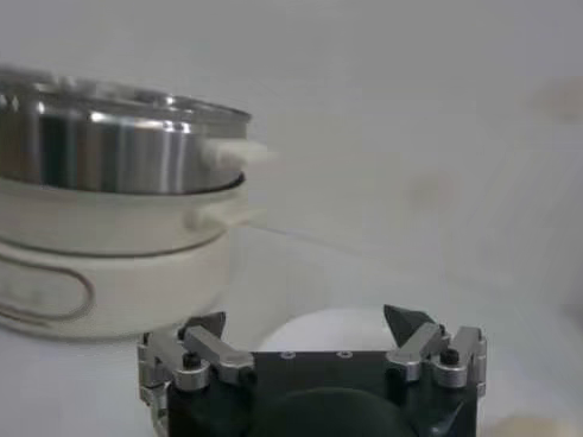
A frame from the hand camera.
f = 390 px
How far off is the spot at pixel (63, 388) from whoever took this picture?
Around 29.1 centimeters.
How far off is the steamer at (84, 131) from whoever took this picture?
Around 26.9 centimeters.
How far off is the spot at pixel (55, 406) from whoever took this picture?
Around 27.7 centimeters.
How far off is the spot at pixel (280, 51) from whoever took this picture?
Around 66.1 centimeters.
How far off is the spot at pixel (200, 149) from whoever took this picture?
Around 32.1 centimeters.
